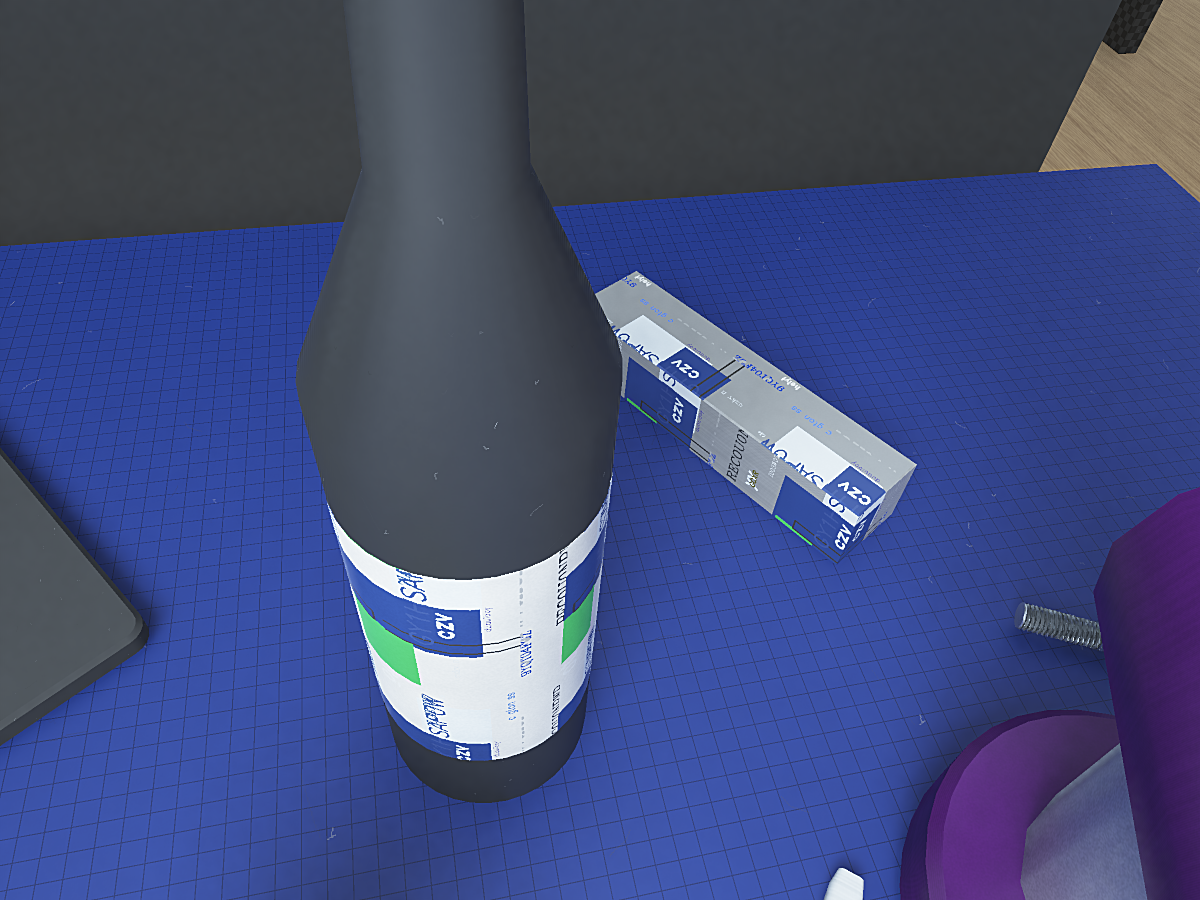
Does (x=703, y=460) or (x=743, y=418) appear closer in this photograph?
(x=743, y=418)

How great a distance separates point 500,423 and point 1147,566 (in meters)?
0.17

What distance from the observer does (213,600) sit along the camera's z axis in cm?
37.2

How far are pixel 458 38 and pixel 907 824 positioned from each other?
310mm

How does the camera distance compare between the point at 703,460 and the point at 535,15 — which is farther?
the point at 535,15

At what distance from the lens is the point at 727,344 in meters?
0.44

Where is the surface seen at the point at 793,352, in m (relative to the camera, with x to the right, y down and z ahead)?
(0.108, -0.055, 0.496)

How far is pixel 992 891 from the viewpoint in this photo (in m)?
0.28

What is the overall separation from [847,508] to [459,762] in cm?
19.0

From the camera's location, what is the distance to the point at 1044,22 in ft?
2.25

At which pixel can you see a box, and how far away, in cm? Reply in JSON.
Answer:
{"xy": [753, 420], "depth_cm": 40.7}

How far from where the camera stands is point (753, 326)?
509 millimetres

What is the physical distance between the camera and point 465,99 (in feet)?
0.48

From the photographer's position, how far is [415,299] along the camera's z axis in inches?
6.59

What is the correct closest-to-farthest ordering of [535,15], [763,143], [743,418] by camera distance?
1. [743,418]
2. [535,15]
3. [763,143]

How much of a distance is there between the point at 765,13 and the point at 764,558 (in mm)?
430

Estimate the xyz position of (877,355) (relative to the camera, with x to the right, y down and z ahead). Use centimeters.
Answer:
(15.6, -5.3, 49.9)

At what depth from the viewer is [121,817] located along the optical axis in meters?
0.31
